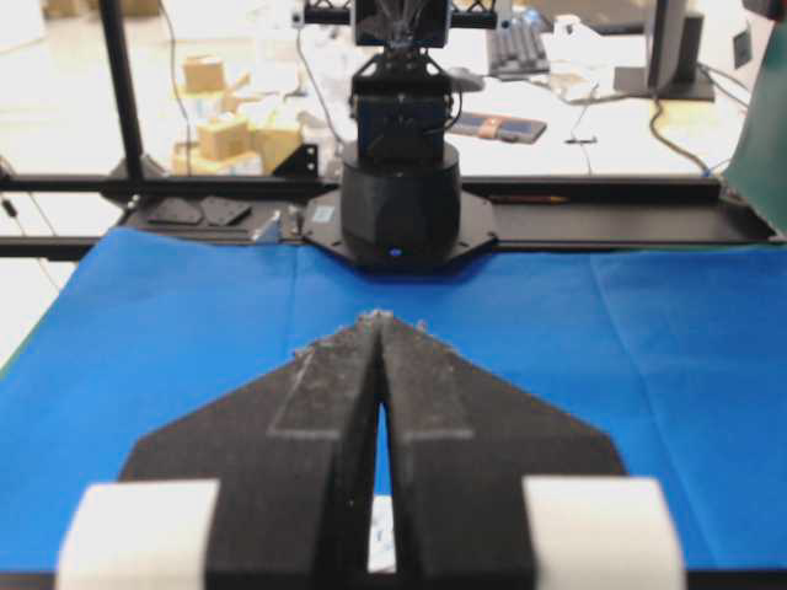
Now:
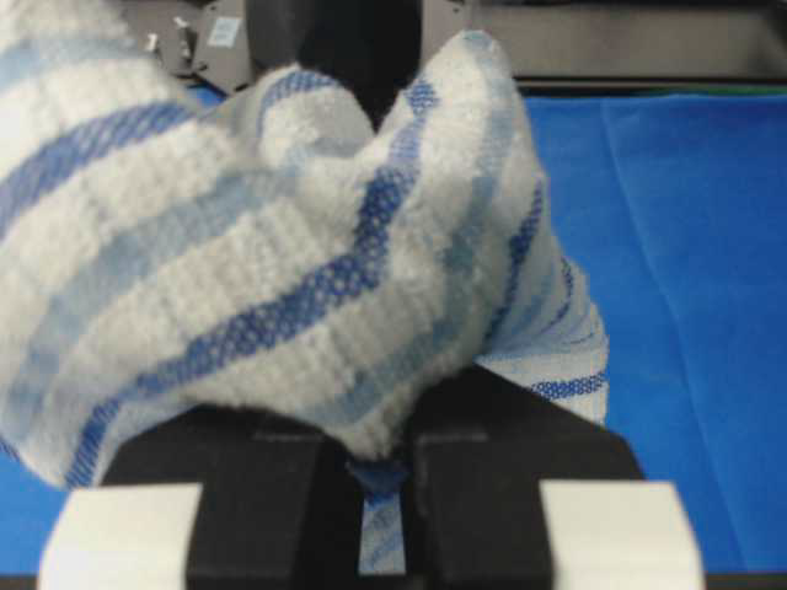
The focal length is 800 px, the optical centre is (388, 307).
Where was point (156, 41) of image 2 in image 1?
[275, 218]
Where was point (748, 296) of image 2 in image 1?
[698, 368]
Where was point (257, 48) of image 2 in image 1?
[346, 223]
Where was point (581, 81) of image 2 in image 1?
[576, 244]
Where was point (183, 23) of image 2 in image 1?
[295, 209]
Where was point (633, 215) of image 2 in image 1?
[615, 321]
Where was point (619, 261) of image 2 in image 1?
[604, 347]
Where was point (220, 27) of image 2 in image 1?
[321, 211]
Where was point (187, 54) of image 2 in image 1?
[295, 230]
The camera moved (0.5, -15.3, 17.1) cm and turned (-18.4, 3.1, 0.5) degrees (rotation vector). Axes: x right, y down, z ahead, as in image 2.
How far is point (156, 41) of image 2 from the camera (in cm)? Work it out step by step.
In image 1: (275, 218)
Lens distortion: small
Without the rotation = (275, 218) rotated by (18.4, -3.1, -0.5) degrees = (215, -63)
Disparity in y = -63 − 41 = -104 px
Pixels from centre = -63 − 307 = -370 px
Depth = (focal length × move down − pixels from centre × move ahead) / disparity = (800 × (-15.3) − (-370) × 17.1) / (-104) = (-12240 − (-6327)) / (-104) = -5913 / (-104) = 56.9 cm
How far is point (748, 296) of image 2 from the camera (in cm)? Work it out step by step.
In image 1: (698, 368)
Lens distortion: small
Without the rotation = (698, 368) rotated by (18.4, -3.1, -0.5) degrees = (656, 106)
Disparity in y = 106 − 296 = -190 px
Pixels from centre = 106 − 307 = -201 px
Depth = (focal length × move down − pixels from centre × move ahead) / disparity = (800 × (-15.3) − (-201) × 17.1) / (-190) = (-12240 − (-3437.1)) / (-190) = -8802.9 / (-190) = 46.3 cm
